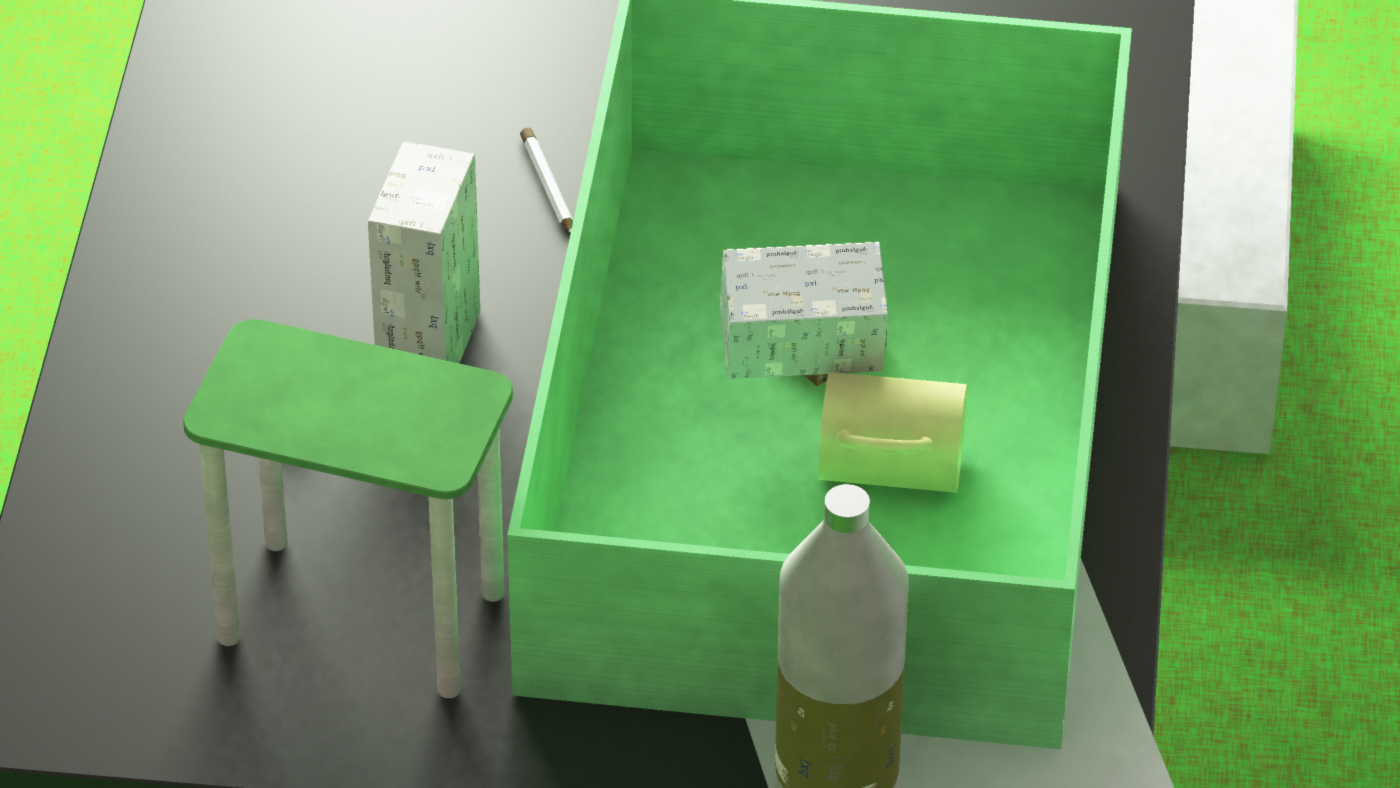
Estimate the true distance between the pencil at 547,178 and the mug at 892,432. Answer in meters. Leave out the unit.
0.44
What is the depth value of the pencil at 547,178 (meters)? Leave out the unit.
4.10
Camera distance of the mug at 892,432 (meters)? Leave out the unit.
3.81
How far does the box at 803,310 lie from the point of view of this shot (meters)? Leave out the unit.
3.80
